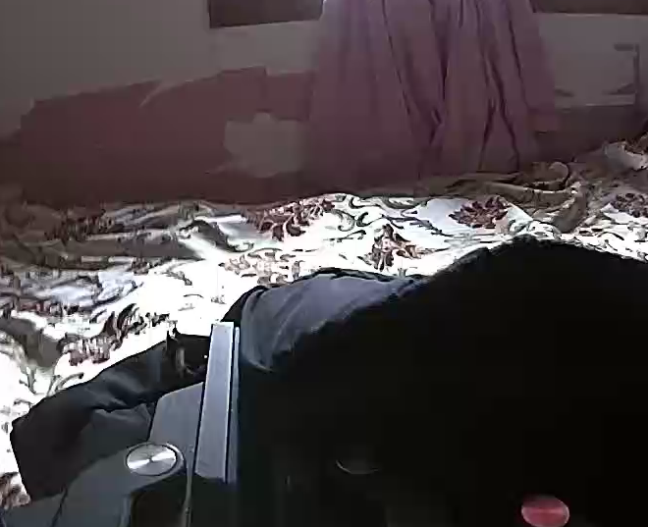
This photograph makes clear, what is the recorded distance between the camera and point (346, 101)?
154.7 cm

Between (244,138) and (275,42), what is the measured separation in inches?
10.74

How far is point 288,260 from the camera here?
100.4 cm

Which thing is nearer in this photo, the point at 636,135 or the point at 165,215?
the point at 165,215

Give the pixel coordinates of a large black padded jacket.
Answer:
[552, 367]

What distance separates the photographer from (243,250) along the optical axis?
1.221 m

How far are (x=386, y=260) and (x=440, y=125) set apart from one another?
1.977 ft

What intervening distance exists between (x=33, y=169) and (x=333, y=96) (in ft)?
2.842

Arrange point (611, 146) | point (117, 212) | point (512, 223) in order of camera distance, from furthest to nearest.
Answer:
point (611, 146)
point (117, 212)
point (512, 223)

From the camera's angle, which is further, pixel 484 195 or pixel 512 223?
pixel 484 195

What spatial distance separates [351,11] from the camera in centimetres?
147.9

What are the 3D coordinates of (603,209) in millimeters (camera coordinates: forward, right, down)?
(1324, 664, -108)

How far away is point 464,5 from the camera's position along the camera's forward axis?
1.482m

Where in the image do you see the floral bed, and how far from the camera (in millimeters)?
(159,279), 921 millimeters

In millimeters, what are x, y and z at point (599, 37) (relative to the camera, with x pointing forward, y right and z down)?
(1574, 836, -631)

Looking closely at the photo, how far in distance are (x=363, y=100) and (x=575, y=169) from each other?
60.7 centimetres

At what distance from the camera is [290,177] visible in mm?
1632

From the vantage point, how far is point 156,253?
123.5 centimetres

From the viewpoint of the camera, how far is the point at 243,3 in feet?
4.898
